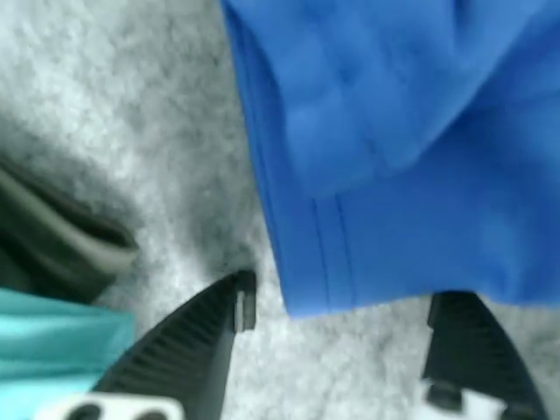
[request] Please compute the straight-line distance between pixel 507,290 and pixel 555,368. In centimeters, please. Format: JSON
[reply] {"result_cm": 5.0}
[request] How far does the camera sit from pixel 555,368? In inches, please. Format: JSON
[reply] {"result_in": 5.4}
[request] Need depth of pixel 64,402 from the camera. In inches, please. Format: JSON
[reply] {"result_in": 2.8}
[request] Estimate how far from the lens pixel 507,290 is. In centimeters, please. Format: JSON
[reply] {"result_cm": 11.4}
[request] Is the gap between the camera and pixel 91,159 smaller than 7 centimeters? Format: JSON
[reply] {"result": false}
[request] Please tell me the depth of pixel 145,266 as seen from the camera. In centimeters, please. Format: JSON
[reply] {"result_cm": 11.5}
